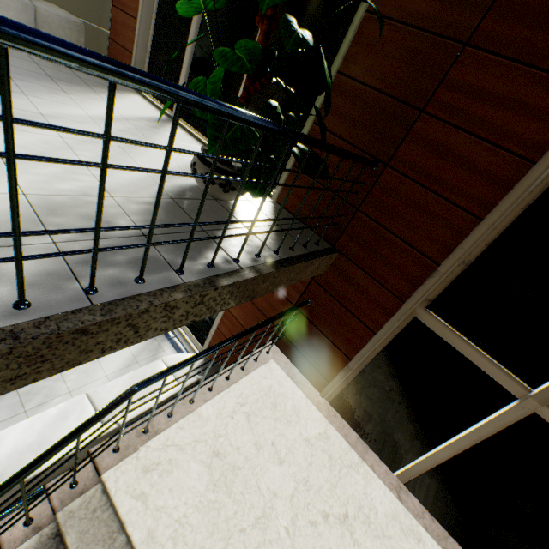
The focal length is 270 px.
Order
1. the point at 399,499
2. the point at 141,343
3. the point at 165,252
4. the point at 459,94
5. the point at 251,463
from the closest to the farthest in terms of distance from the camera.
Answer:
the point at 165,252 < the point at 459,94 < the point at 251,463 < the point at 399,499 < the point at 141,343

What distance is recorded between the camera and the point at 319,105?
9.74 ft

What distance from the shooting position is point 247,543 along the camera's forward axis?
7.32 feet

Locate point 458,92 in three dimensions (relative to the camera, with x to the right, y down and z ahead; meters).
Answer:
(1.52, -1.50, 2.26)

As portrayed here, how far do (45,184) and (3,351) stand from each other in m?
1.32

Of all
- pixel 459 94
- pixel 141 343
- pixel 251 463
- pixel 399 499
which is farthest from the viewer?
pixel 141 343

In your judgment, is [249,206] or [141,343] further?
[141,343]

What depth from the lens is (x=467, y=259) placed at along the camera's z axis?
2.57m

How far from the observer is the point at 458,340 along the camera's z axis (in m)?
2.74

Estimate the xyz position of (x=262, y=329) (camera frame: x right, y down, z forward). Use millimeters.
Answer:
(-176, 842, 4176)

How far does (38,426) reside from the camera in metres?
3.11

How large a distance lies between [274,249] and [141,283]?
1.29 metres

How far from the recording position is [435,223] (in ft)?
8.32

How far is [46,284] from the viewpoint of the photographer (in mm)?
1273

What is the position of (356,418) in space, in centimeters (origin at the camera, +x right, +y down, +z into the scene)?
(109, 191, 366)

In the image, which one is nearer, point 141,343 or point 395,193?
point 395,193

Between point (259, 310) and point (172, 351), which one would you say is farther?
point (172, 351)

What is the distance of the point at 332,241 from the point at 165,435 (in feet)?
8.58

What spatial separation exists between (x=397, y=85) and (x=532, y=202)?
1.53m

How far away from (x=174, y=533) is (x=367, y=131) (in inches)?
152

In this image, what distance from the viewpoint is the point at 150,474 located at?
7.56 ft

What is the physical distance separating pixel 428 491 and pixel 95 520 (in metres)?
3.45

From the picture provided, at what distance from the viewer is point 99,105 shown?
3537 millimetres
